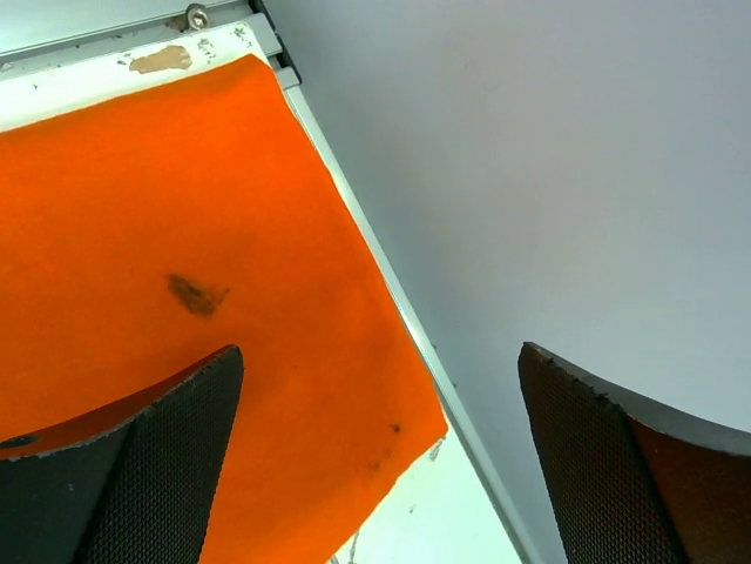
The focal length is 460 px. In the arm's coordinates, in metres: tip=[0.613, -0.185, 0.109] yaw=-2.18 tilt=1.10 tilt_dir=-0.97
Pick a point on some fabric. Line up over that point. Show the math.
Fabric: pixel (178, 226)
Where the gripper would land: (301, 343)
Gap right in the picture: about -0.051 m
Gap up in the picture: about 0.045 m
Picture right, in the arm's axes = (cos(yaw), sin(yaw)) = (cos(-2.18), sin(-2.18)) = (-0.572, -0.820)
Picture up, in the arm's axes = (-sin(yaw), cos(yaw)) = (0.820, -0.572)
Move = gap right * picture right + gap up * picture up = -0.051 * (-0.572, -0.820) + 0.045 * (0.820, -0.572) = (0.066, 0.016) m
Goal = tip + move = (0.613, -0.185) + (0.066, 0.016) = (0.679, -0.169) m
Length of the move = sqrt(0.066^2 + 0.016^2) = 0.068 m
Lined up before moving (within 0.02 m)? 0.068 >= 0.02, so no
